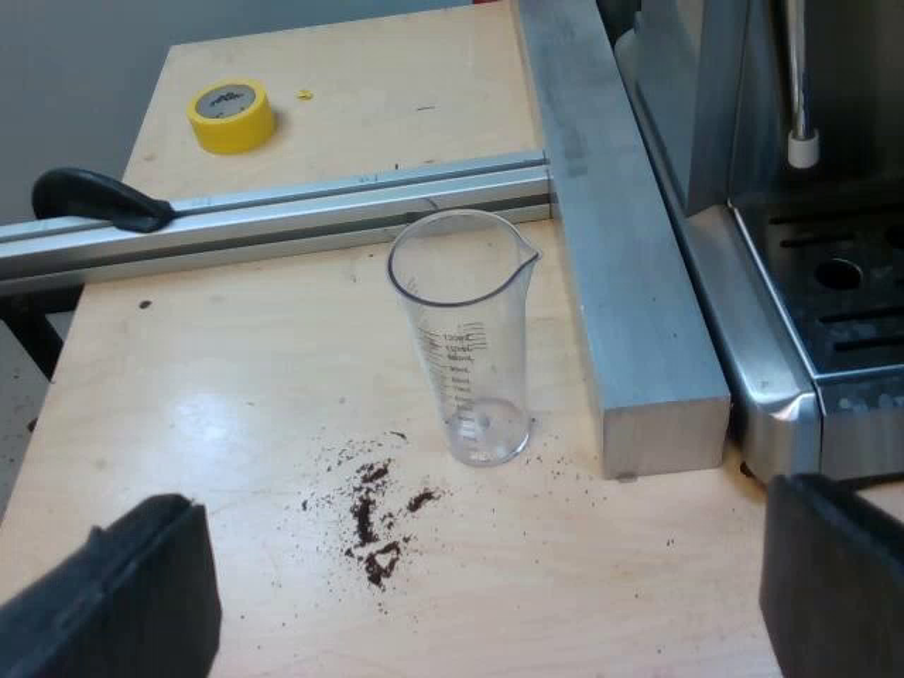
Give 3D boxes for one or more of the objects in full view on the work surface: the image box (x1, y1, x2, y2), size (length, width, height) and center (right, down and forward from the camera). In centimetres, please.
clear plastic measuring cup: [388, 210, 541, 466]; [5.1, 4.8, 11.4]; [1.1, 0.8, 35.7] cm

